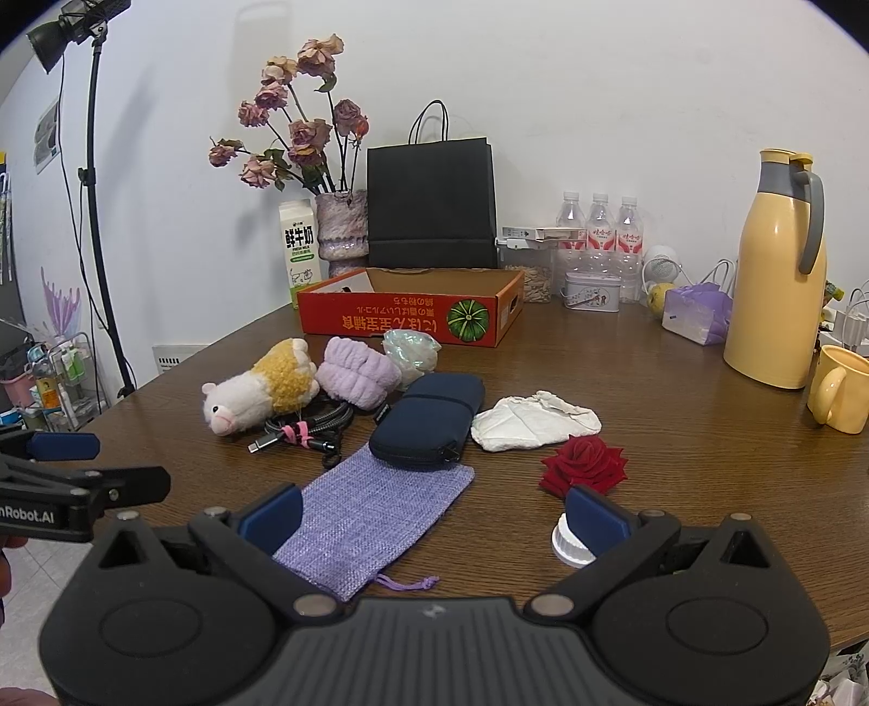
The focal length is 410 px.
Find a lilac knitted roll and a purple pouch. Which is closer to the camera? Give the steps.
Lilac knitted roll: pixel (354, 373), depth ≈ 37.7 cm
Purple pouch: pixel (369, 508), depth ≈ 26.6 cm
Compare the depths: 26.6 < 37.7
Answer: purple pouch
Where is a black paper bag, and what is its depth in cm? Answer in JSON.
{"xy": [433, 192], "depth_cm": 70.8}
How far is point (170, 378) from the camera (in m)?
0.510
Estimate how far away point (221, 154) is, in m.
0.674
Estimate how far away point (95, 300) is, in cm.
122.4
